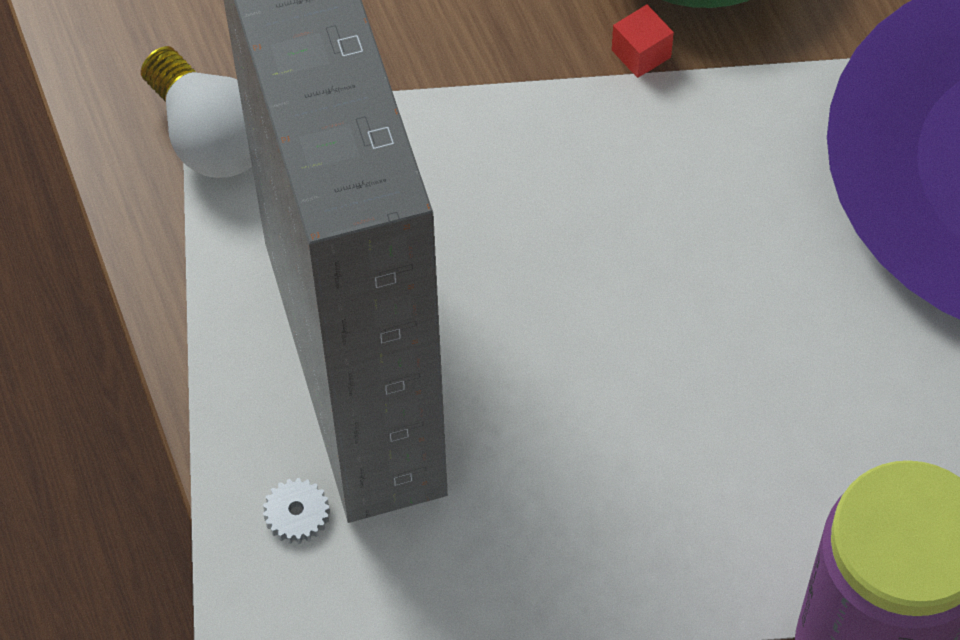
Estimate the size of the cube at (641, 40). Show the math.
Actual size ≈ 3.5 cm
Edge pixels: (617, 56), (666, 25)
Size in pixels = sqrt((666 - 617)^2 + (56 - 25)^2) = 58 px
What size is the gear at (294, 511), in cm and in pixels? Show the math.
Actual size ≈ 3.5 cm
Edge pixels: (264, 511), (329, 511)
Size in pixels = 329 - 264 = 65 px
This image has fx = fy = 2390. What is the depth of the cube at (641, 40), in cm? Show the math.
Distance = focal length * actual size / size in pixels = 2390 * 3.5 / 58 = 144.2 cm
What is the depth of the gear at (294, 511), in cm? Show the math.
Distance = focal length * actual size / size in pixels = 2390 * 3.5 / 65 = 128.7 cm
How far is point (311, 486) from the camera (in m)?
1.28
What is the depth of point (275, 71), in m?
1.07
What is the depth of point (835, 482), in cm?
128.7
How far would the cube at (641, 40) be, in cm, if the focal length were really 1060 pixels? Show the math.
Distance = focal length * actual size / size in pixels = 1060 * 3.5 / 58 = 64.0 cm
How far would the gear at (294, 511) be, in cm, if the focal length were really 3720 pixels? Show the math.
Distance = focal length * actual size / size in pixels = 3720 * 3.5 / 65 = 200.3 cm
